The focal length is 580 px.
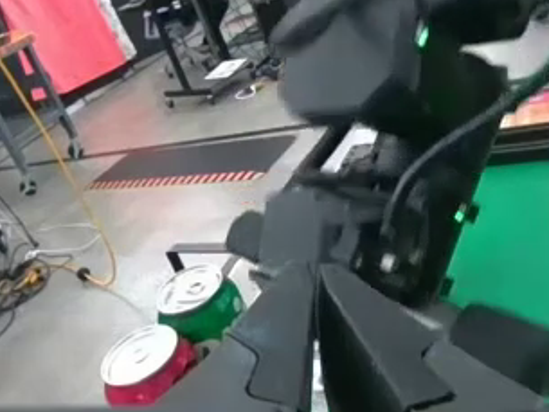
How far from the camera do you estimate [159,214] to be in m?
3.09

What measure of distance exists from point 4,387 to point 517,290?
7.185 ft

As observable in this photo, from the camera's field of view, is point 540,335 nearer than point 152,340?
Yes

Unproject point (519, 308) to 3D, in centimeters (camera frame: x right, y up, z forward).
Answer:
(22.2, -9.3, 53.7)

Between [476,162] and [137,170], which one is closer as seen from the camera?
[476,162]

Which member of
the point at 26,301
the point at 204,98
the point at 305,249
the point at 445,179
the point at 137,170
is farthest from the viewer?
the point at 204,98

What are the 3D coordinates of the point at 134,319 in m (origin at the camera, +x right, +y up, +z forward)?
(-0.563, -0.452, 2.333)

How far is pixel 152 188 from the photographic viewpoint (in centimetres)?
343.8

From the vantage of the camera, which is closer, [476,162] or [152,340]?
[476,162]

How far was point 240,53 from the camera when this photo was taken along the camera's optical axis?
493.4cm

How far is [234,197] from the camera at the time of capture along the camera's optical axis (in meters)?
2.98

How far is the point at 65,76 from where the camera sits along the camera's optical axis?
542.6cm

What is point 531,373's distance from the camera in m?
0.23

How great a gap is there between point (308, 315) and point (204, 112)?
4330mm

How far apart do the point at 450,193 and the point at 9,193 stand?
4.45m

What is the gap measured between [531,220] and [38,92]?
4.76m

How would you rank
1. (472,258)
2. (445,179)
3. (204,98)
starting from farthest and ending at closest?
(204,98) > (472,258) > (445,179)

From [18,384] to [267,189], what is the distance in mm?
1395

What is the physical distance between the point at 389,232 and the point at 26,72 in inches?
195.52

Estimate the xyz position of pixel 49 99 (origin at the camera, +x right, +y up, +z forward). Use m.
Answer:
(-1.878, 0.887, 4.779)

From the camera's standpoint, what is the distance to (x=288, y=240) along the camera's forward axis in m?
0.26

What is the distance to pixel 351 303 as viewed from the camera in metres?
0.09

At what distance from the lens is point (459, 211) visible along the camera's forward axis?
0.29 metres
